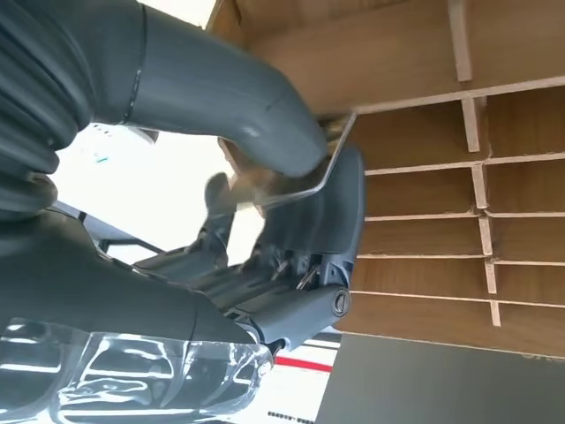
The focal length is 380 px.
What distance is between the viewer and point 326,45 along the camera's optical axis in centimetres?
15.8

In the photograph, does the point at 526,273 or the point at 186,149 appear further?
the point at 186,149

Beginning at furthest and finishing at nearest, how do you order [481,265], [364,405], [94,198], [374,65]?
[94,198], [364,405], [481,265], [374,65]

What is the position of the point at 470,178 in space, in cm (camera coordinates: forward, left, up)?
(14.8, -7.6, 1.4)

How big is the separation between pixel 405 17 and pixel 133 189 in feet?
1.280

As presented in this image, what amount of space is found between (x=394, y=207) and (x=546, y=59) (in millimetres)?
76

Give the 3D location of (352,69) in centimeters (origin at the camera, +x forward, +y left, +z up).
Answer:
(14.2, -2.7, 5.4)

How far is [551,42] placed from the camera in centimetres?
10.5

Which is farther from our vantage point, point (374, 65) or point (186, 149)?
point (186, 149)

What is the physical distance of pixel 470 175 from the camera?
149mm

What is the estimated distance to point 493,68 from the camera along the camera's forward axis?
110mm

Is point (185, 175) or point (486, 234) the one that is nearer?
point (486, 234)

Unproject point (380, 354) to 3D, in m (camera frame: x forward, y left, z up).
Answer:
(0.309, -0.081, -0.119)

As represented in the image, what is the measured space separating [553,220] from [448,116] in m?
0.064

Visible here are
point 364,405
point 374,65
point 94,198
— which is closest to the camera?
point 374,65

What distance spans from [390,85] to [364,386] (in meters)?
0.250

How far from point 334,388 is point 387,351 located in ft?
0.176

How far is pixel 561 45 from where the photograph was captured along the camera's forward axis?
0.337 feet

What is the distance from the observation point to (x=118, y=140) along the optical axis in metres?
0.304

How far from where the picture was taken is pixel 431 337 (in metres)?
0.196

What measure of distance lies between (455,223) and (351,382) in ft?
0.632

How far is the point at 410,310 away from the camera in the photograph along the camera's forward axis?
208 millimetres

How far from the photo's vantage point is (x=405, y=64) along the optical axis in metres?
0.130
